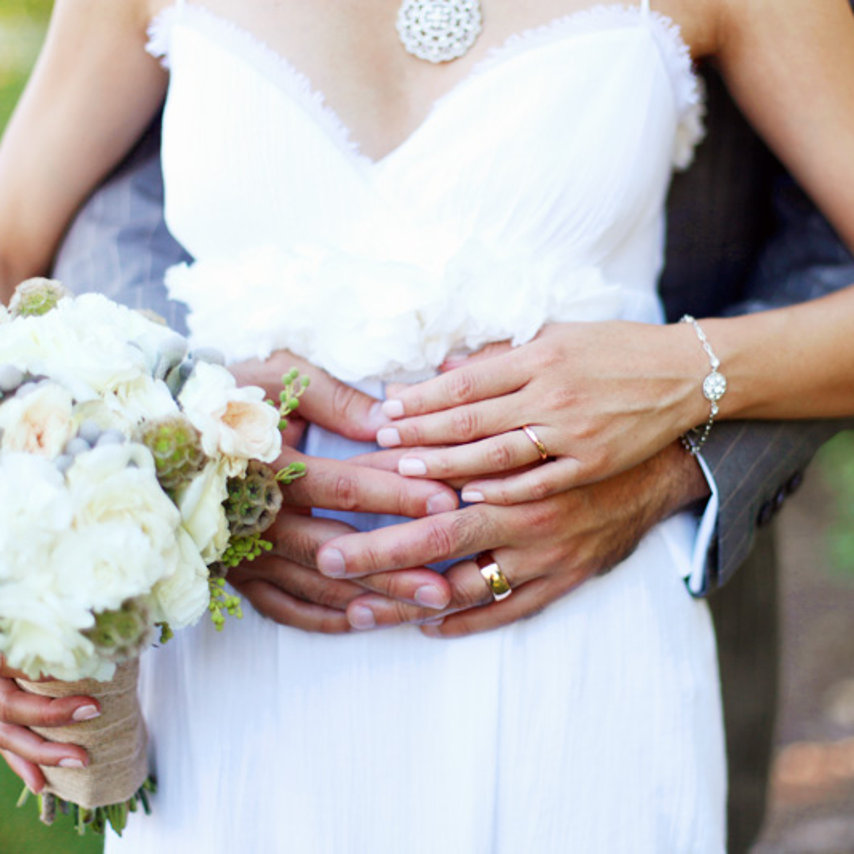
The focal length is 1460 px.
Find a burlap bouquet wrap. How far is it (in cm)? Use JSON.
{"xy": [100, 741], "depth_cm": 80.6}
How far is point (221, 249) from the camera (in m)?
0.895
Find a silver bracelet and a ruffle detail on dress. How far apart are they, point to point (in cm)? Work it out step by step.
Silver bracelet: at (708, 391), depth ~ 87.4 cm
Ruffle detail on dress: at (382, 305), depth ~ 82.2 cm
Offset across the image ~ 19.7 cm
Depth offset = 87.4 - 82.2 = 5.2 cm
Total distance = sqrt(offset across the image**2 + depth offset**2) = sqrt(19.7**2 + 5.2**2) = 20.4 cm
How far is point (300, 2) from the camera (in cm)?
87.6
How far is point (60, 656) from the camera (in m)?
0.677
